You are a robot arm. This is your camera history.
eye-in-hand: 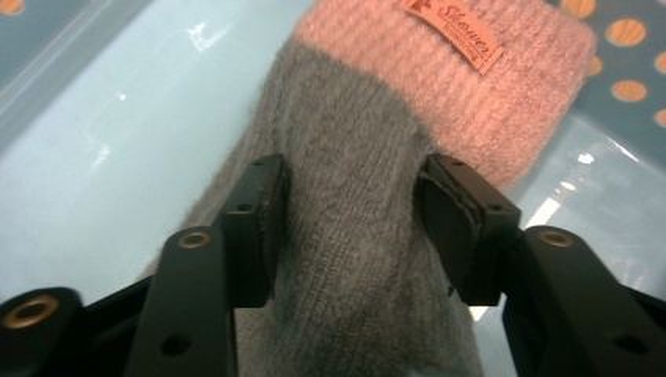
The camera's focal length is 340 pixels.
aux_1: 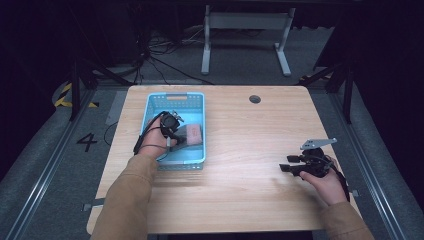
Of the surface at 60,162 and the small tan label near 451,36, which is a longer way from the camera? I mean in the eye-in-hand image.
the surface at 60,162
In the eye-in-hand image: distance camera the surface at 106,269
132mm
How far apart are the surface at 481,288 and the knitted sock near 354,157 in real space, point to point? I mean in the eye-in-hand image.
47mm
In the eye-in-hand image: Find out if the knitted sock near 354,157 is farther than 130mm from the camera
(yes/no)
no
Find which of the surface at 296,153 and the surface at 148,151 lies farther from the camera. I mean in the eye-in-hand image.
the surface at 148,151
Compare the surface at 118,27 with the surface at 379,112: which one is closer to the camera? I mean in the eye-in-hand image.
the surface at 379,112
